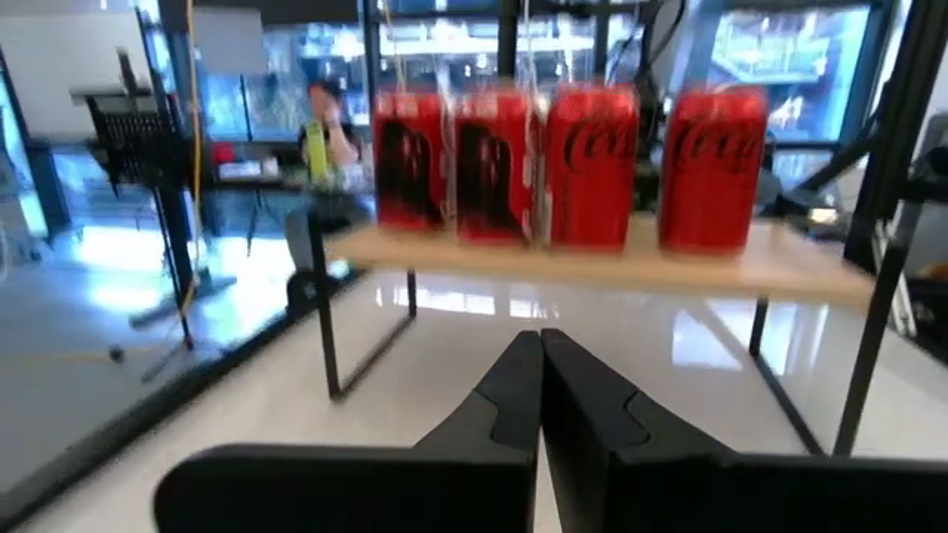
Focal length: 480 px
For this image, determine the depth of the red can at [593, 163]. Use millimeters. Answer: Approximately 339 mm
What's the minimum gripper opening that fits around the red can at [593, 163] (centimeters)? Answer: Approximately 6.3 cm
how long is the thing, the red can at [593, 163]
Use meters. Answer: Approximately 0.117 m
